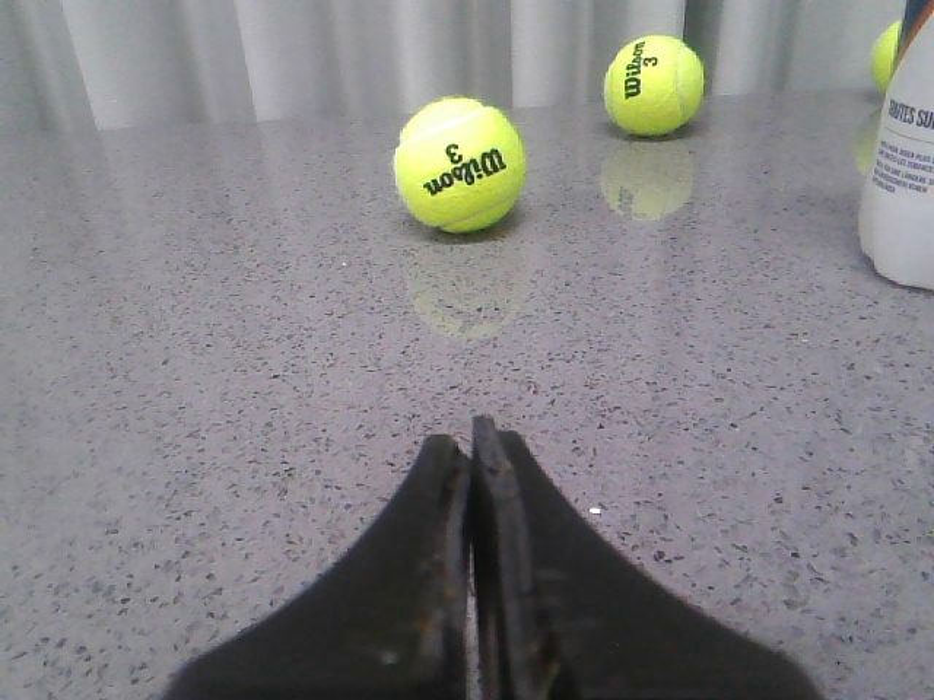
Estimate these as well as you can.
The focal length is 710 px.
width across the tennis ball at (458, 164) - 6.5 cm
